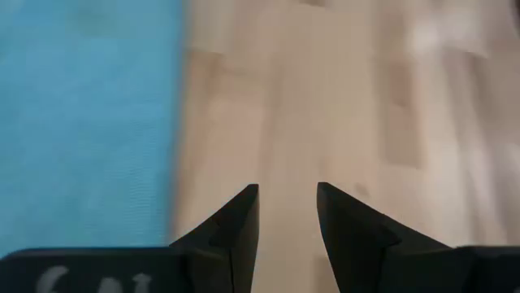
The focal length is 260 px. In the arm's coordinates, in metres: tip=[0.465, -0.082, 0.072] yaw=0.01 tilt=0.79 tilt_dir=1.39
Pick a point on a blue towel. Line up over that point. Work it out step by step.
Blue towel: at (91, 51)
Where the gripper would land: (257, 222)
Error right in the image: about -0.131 m
Error up in the image: about 0.122 m
Image right, in the arm's axes = (cos(yaw), sin(yaw)) = (cos(0.01), sin(0.01)) = (1.000, 0.010)
Image up, in the arm's axes = (-sin(yaw), cos(yaw)) = (-0.010, 1.000)
Move = error right * image right + error up * image up = -0.131 * (1.000, 0.010) + 0.122 * (-0.010, 1.000) = (-0.132, 0.121) m
Target = tip + move = (0.465, -0.082) + (-0.132, 0.121) = (0.333, 0.039) m
Distance to move = sqrt((-0.132)^2 + 0.121^2) = 0.179 m
Already lined up (within 0.02 m)? 0.179 >= 0.02, so no
